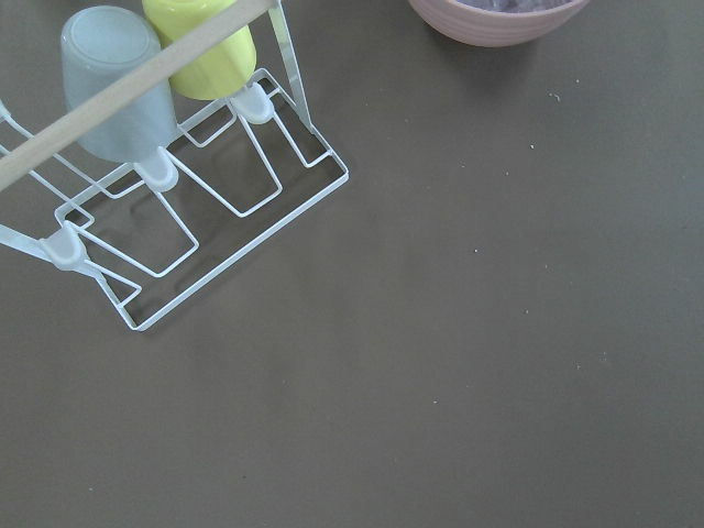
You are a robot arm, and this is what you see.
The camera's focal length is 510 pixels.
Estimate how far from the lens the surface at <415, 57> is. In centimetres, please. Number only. 48.0
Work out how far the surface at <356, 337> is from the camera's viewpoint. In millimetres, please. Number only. 429
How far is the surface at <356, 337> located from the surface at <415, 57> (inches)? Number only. 10.5
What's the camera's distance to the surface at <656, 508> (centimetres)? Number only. 39.7
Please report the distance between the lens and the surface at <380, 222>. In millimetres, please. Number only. 449
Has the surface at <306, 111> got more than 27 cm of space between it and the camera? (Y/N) Y
